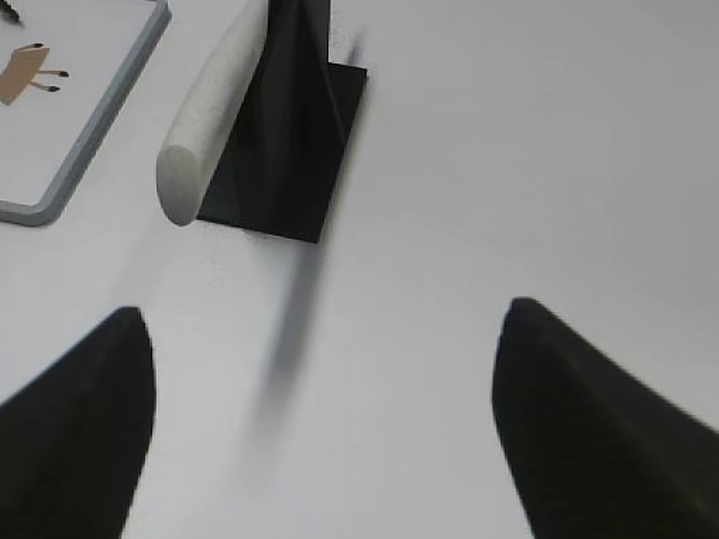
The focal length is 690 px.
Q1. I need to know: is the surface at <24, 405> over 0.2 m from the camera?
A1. no

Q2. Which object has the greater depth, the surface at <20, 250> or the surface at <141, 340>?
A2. the surface at <20, 250>

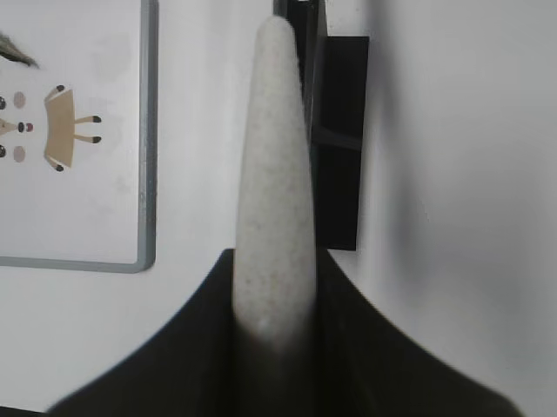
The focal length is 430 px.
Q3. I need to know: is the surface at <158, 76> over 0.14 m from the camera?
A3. yes

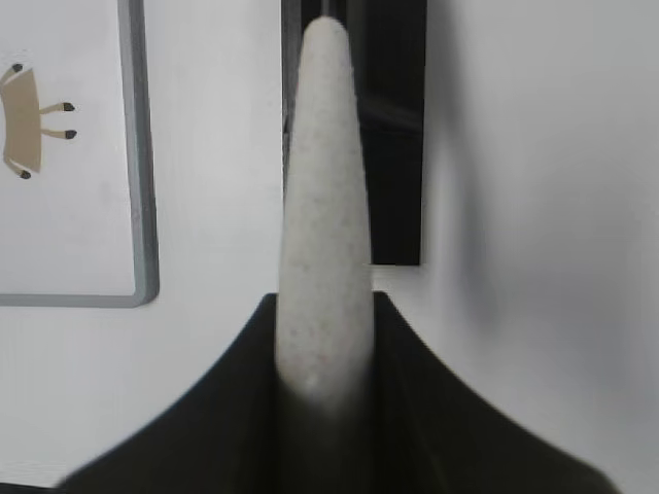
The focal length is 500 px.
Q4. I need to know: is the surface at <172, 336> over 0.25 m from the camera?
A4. yes

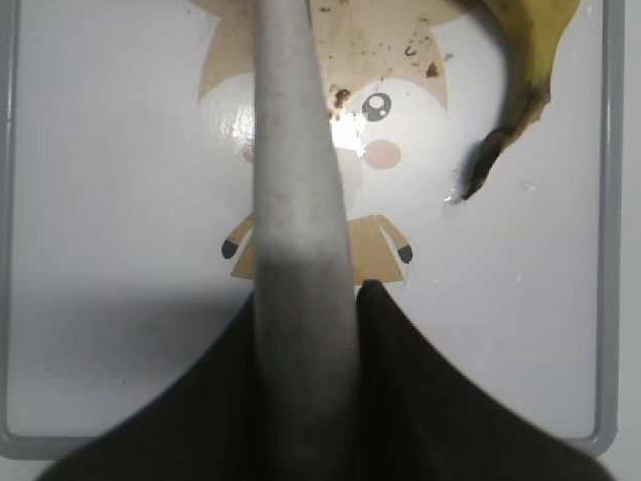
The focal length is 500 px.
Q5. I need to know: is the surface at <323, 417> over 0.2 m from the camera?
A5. no

